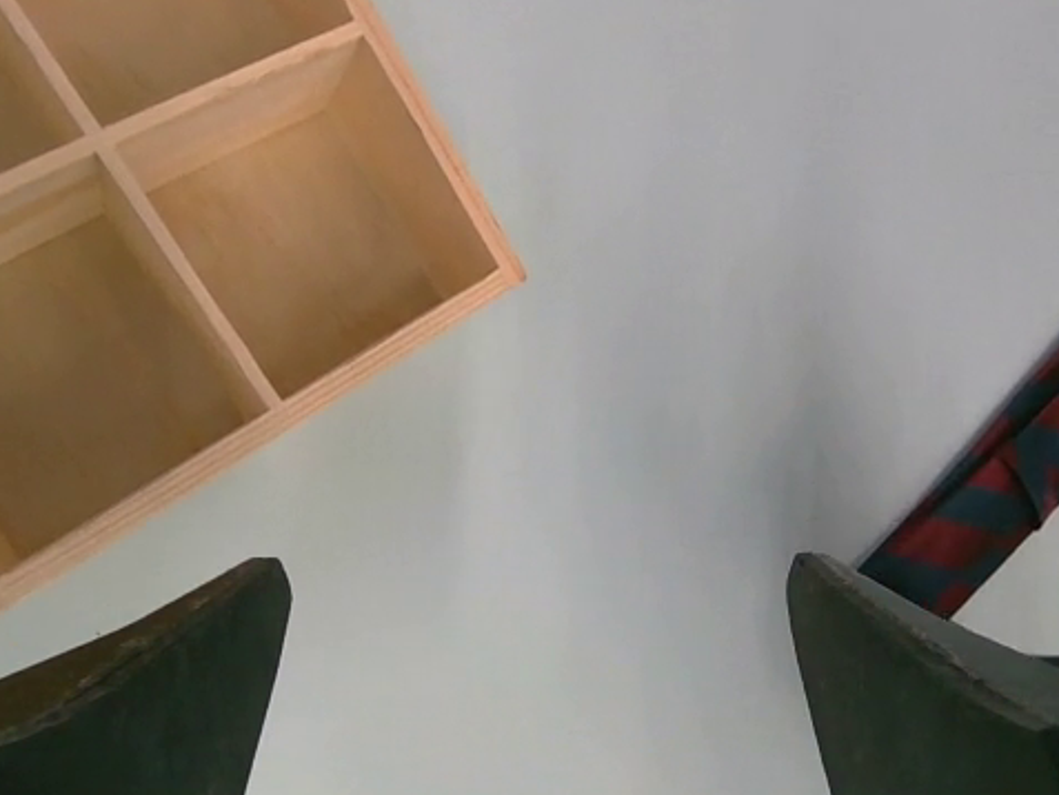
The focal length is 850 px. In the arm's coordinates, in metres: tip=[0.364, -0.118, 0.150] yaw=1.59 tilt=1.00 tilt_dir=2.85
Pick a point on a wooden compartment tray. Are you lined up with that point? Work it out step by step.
Wooden compartment tray: at (258, 229)
Spot straight below the gripper: (364, 562)
Error right in the image ~ -0.035 m
Error up in the image ~ 0.104 m
Image right, in the arm's axes = (cos(yaw), sin(yaw)) = (cos(1.59), sin(1.59)) = (-0.019, 1.000)
Image up, in the arm's axes = (-sin(yaw), cos(yaw)) = (-1.000, -0.019)
Move = error right * image right + error up * image up = -0.035 * (-0.019, 1.000) + 0.104 * (-1.000, -0.019) = (-0.103, -0.037) m
New position = tip + move = (0.364, -0.118) + (-0.103, -0.037) = (0.261, -0.155) m
Distance to move = sqrt((-0.103)**2 + (-0.037)**2) = 0.109 m
Lined up (within 0.02 m)? 0.109 >= 0.02, so no
